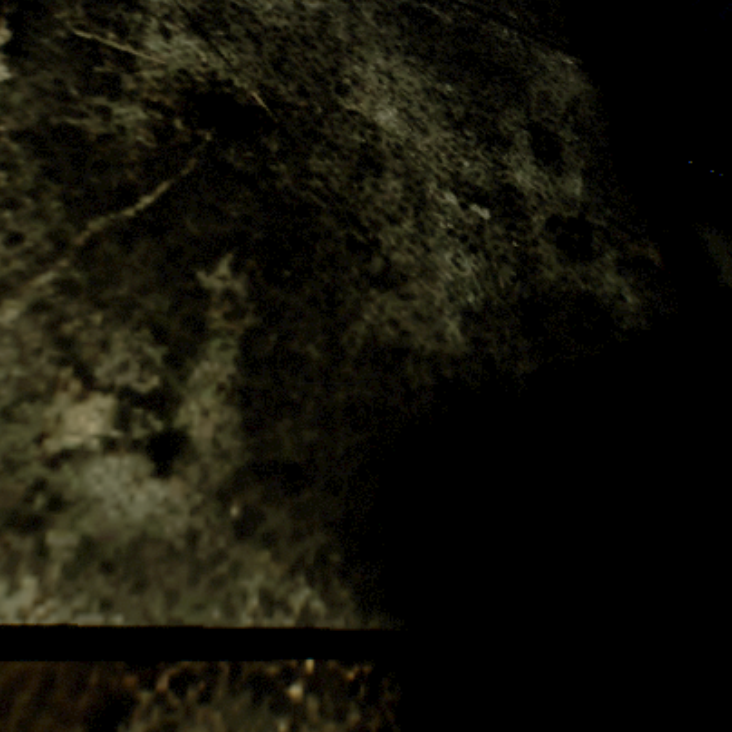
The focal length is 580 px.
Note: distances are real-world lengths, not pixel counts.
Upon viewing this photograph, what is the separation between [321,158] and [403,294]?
804mm

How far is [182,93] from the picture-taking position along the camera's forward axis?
98.4 inches

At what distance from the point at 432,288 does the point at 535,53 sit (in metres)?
2.77

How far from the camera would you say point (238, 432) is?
2018 mm

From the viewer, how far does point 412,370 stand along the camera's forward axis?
8.18ft

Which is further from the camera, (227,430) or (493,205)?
(493,205)

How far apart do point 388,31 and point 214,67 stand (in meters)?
1.42

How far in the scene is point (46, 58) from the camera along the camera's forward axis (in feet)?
7.28

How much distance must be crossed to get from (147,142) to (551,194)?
243cm

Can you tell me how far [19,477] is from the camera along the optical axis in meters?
1.64

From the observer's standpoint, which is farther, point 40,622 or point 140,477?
point 140,477

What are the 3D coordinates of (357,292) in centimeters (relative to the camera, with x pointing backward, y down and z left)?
(-252, -33, 4)

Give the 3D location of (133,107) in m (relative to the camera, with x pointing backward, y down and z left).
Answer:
(-2.34, -1.13, 1.02)

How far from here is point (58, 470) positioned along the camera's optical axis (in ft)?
5.58

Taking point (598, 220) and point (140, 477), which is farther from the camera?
point (598, 220)

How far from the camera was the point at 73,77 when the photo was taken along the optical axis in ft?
7.38

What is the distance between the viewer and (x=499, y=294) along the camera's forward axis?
2953 mm

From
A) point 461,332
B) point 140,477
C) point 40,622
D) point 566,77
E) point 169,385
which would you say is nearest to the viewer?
point 40,622

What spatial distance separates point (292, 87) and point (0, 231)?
1.67 meters

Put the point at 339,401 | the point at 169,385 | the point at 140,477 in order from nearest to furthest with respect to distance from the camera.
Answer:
the point at 140,477, the point at 169,385, the point at 339,401

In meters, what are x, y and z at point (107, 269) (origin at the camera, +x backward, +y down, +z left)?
(-2.01, -0.36, 0.94)

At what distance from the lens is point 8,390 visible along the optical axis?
171cm

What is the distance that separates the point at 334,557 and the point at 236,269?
1122 mm
